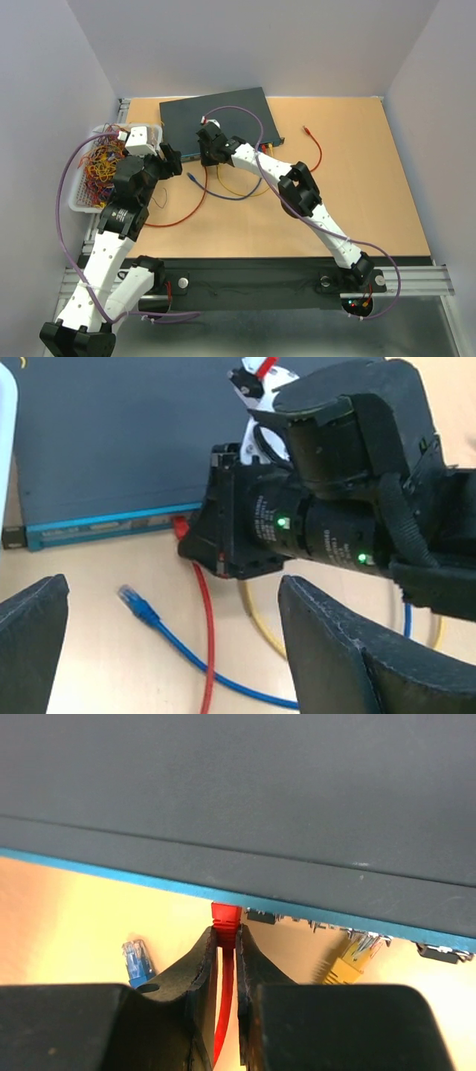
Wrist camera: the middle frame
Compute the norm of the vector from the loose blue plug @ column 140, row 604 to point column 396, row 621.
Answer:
253 mm.
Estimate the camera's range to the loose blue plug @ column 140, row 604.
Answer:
402 mm.
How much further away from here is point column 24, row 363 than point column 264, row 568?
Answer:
57 mm.
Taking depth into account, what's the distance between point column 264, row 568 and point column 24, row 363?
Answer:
290 mm.
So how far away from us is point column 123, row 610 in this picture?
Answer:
401 mm.
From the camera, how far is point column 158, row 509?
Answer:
405 mm.
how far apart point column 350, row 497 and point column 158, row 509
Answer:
194 mm.
